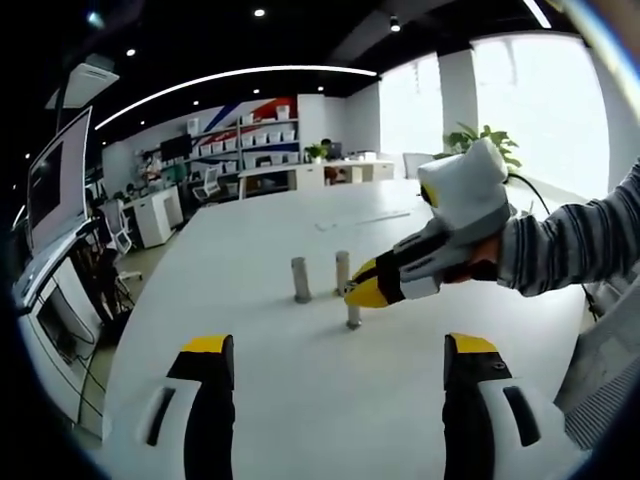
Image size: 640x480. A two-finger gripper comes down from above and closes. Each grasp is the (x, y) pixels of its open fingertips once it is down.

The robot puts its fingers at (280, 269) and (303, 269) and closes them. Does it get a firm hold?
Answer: No

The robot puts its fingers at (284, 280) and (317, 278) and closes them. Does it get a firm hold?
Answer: Yes

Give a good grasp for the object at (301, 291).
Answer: [[288, 279], [313, 279]]

